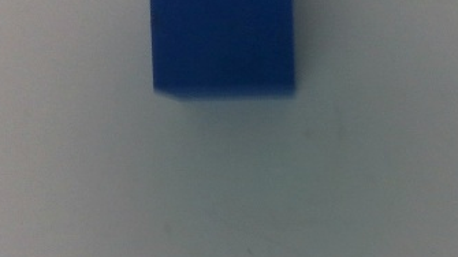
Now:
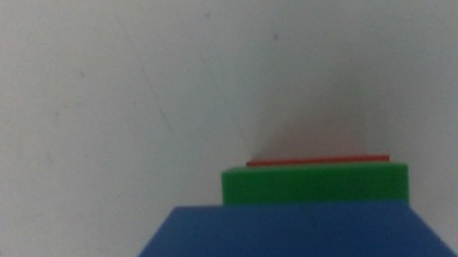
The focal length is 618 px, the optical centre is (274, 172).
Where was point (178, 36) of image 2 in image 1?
out of view
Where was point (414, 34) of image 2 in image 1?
out of view
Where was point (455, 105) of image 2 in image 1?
out of view
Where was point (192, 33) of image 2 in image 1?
out of view
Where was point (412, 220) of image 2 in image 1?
moved
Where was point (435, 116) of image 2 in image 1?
out of view
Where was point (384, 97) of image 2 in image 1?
out of view
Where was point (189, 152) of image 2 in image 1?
out of view
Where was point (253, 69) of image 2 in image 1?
out of view
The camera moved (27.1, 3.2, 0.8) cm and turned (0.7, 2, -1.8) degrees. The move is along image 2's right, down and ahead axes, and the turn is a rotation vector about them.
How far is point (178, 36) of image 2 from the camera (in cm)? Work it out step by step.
Match in image 1: out of view, so can't triangulate
Depth ≈ 25.8 cm
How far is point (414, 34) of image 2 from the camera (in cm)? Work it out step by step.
Match in image 1: out of view, so can't triangulate
Depth ≈ 25.9 cm
